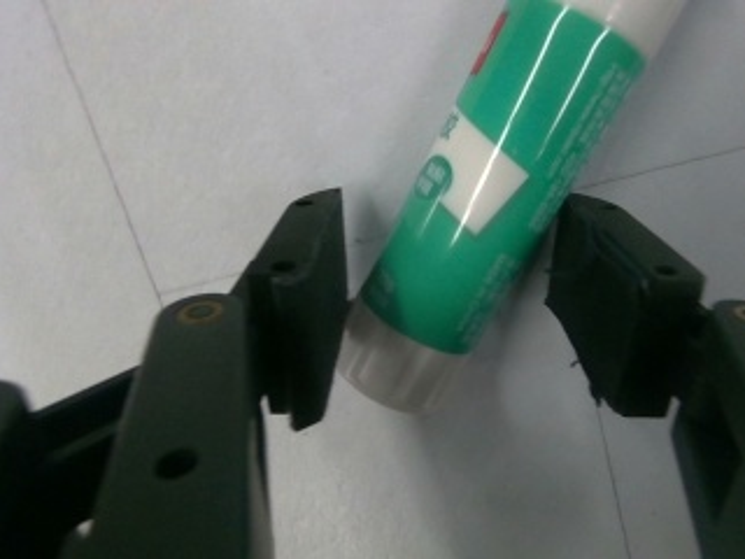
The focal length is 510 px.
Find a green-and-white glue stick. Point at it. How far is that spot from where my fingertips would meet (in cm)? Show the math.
Where the fingertips would meet: at (439, 257), depth ≈ 10.8 cm
Green-and-white glue stick: at (569, 52), depth ≈ 7.5 cm
Forward = object depth - fingertip depth = 7.5 - 10.8 = -3.3 cm
Right of the fingertips ≈ 1.8 cm
Down from the fingertips ≈ -2.9 cm
Straight-line distance = sqrt(forward^2 + right^2 + down^2) = sqrt((-3.3)^2 + 1.8^2 + (-2.9)^2) = 4.7 cm
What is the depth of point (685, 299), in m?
0.070
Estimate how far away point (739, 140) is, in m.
0.097
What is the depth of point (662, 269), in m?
0.072
